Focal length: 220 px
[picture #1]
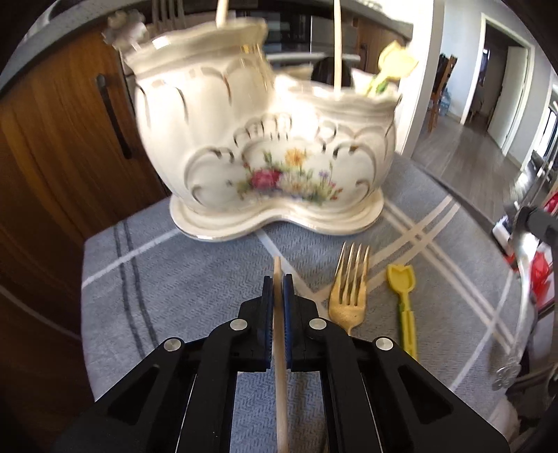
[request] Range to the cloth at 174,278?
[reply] approximately 15.2 cm
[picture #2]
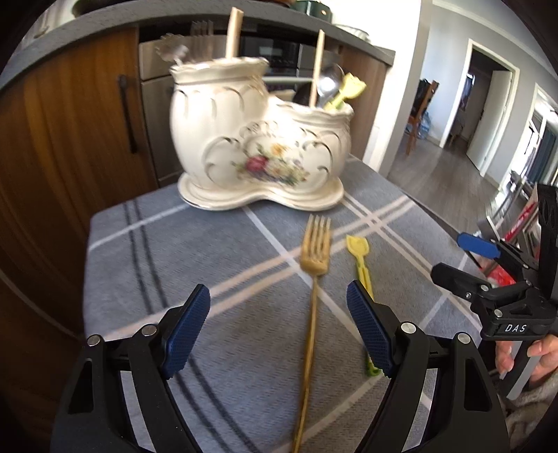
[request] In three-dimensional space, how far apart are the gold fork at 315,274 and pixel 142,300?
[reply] approximately 15.1 cm
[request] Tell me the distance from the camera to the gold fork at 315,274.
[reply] approximately 18.3 cm
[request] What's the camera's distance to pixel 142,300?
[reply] approximately 14.5 cm
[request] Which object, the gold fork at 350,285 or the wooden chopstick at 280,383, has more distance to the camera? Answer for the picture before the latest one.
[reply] the gold fork
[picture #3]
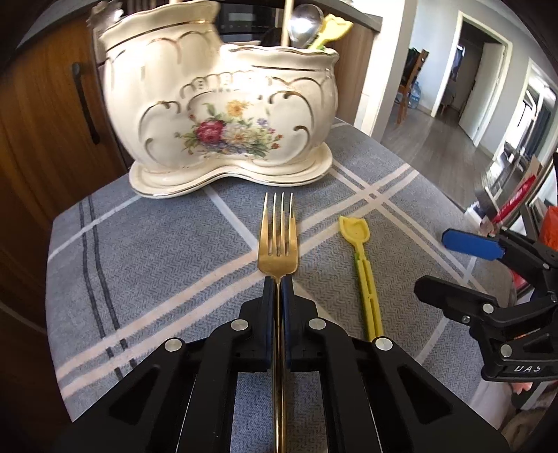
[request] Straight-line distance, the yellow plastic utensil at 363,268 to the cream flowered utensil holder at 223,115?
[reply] approximately 13.4 cm
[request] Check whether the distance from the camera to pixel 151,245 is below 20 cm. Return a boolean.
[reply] true
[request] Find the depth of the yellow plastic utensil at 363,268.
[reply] approximately 13.5 cm
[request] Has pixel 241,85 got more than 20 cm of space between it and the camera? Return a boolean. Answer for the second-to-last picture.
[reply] false
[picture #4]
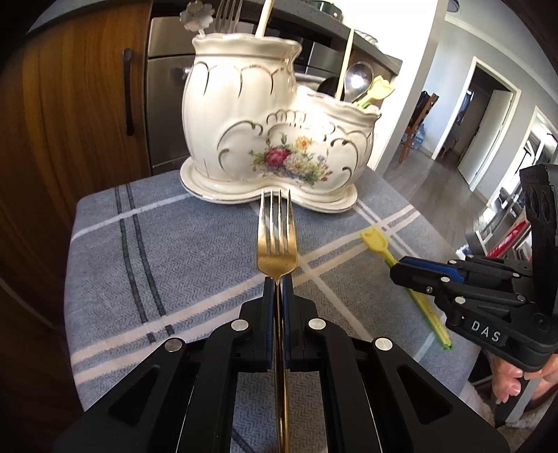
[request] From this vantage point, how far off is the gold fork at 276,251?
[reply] approximately 14.4 cm
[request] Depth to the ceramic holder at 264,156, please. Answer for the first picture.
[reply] approximately 11.2 cm
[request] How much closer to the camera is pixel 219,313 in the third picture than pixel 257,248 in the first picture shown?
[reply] 5.5 cm
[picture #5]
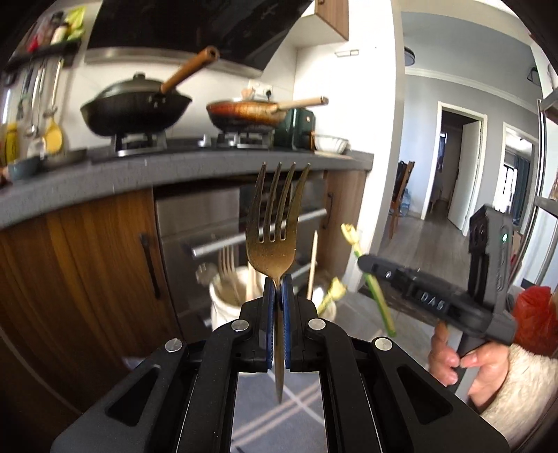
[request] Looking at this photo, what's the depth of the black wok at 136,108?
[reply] approximately 35.9 cm
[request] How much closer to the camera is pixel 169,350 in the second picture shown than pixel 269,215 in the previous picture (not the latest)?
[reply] 11.0 cm
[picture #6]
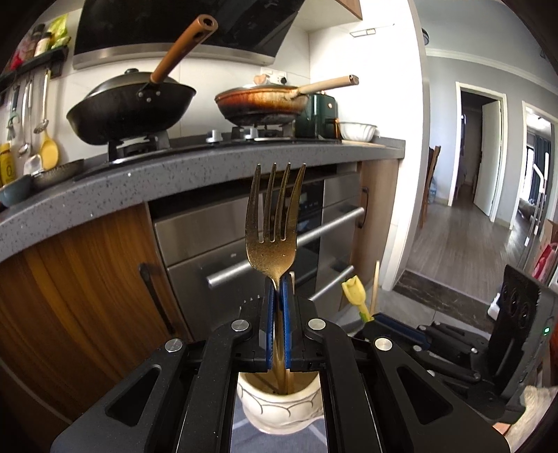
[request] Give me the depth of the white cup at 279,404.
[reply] approximately 12.9 cm
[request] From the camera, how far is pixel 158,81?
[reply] approximately 26.1 cm
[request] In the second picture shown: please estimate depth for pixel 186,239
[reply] approximately 19.6 cm
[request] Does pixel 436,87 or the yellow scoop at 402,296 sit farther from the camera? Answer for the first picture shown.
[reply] pixel 436,87
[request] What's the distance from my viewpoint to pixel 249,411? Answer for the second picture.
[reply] approximately 10.1 cm
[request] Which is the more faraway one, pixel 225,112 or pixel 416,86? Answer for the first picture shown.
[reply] pixel 416,86
